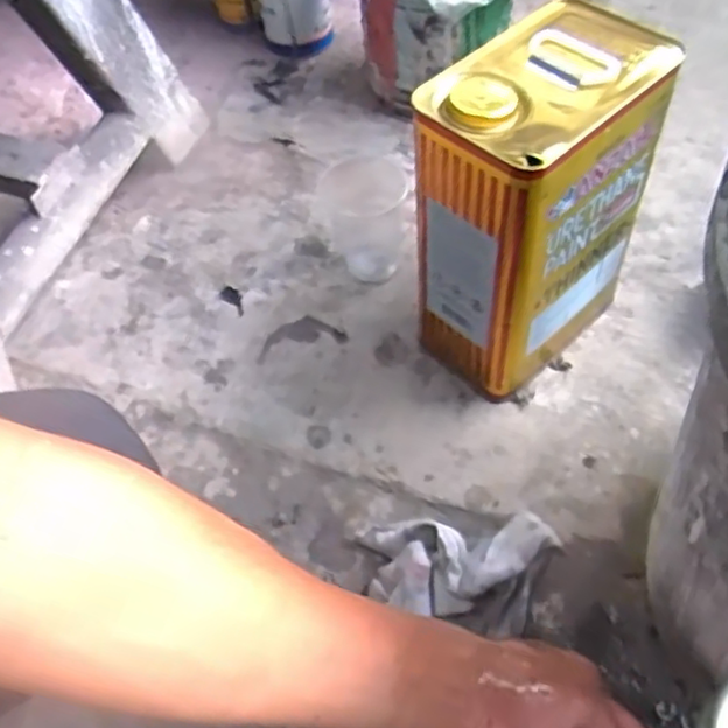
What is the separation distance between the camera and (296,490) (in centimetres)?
61.4

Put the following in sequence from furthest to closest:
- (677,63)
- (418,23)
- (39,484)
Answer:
(418,23) > (677,63) > (39,484)

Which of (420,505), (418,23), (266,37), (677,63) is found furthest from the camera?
(266,37)

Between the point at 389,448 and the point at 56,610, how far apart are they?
1.153 ft

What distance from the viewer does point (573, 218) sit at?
497 millimetres

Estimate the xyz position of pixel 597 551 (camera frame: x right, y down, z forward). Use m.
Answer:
(0.169, 0.135, 0.552)

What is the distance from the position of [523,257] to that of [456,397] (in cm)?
17.3

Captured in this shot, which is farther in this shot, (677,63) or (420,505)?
(420,505)

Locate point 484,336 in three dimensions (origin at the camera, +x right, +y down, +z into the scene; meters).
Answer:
(0.091, -0.021, 0.568)

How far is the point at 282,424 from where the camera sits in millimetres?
641

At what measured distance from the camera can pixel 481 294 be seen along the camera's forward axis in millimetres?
540

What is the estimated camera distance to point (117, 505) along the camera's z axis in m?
0.314

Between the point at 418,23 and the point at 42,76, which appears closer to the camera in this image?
the point at 418,23

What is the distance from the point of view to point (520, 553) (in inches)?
20.09

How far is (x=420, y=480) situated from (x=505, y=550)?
0.102 metres

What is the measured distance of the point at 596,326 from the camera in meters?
0.658

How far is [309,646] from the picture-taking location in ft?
1.139

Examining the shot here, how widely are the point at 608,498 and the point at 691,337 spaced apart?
17.0cm

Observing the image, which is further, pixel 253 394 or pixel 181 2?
pixel 181 2

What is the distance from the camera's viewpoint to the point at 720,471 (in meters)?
0.332

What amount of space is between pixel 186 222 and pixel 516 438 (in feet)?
1.310

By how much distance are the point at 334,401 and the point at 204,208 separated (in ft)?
0.904

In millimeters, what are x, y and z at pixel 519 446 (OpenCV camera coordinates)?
(124, 65, 607)
